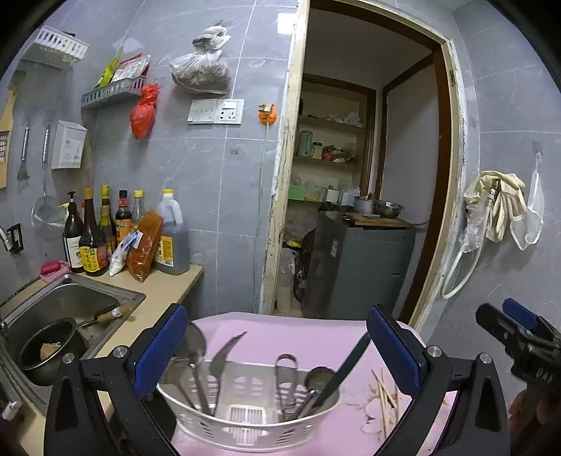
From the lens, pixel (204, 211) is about 0.654 m away.
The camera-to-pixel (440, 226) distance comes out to 0.731 m.
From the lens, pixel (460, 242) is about 0.572 m away.
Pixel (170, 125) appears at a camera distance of 0.563 m.
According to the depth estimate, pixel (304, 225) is 2.022 m from the camera.
